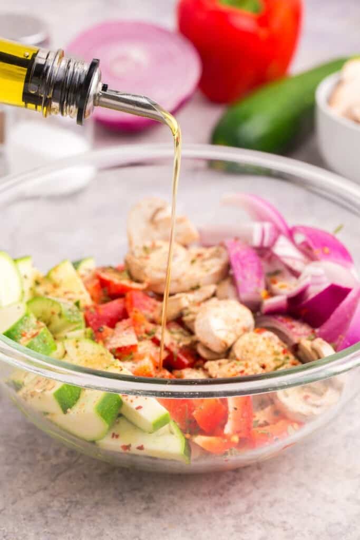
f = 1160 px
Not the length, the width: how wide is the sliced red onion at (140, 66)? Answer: 3.2 inches
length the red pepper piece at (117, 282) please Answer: 0.9 inches or so.
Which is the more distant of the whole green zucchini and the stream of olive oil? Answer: The whole green zucchini is farther.
